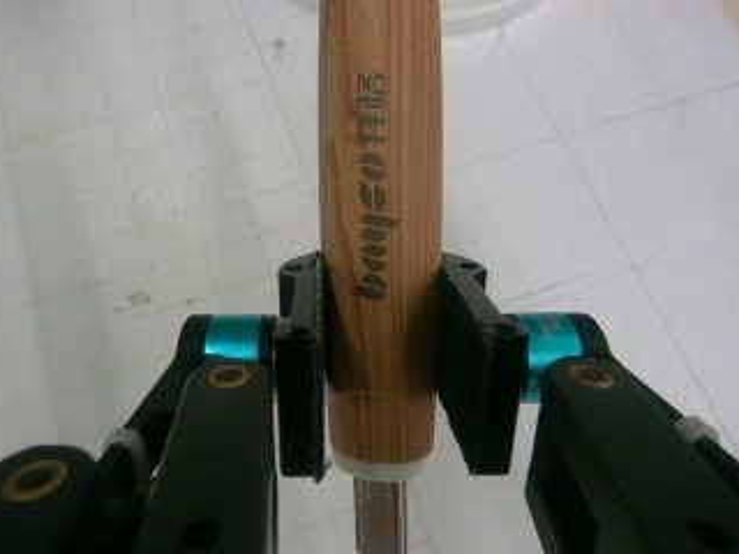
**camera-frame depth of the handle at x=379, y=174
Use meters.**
about 0.087 meters

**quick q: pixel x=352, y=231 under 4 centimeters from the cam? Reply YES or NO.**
NO

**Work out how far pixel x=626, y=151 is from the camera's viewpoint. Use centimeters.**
about 25.8 centimeters

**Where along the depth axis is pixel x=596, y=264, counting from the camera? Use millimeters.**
about 235 millimeters

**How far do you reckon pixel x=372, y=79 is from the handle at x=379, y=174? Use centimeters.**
about 1.6 centimeters

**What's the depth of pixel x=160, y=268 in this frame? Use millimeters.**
about 206 millimeters

